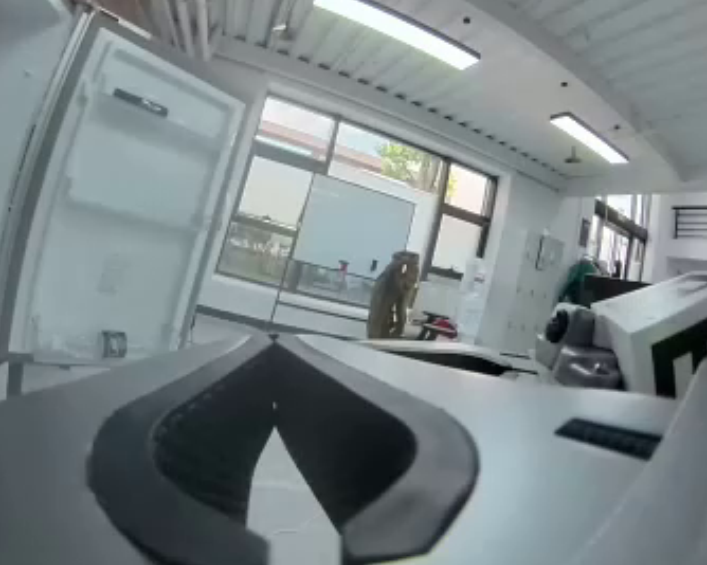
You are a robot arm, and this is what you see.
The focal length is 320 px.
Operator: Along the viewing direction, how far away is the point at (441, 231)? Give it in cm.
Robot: It's about 410.0 cm away.
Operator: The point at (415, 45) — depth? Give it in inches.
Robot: I'd estimate 69.8 in.
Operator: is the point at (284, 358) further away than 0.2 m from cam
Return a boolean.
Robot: false
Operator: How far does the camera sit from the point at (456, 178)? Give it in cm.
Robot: Around 398.9 cm.
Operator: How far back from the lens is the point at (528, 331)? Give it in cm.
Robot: I'd estimate 433.2 cm.
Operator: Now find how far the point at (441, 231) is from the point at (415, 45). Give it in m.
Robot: The distance is about 2.579 m.
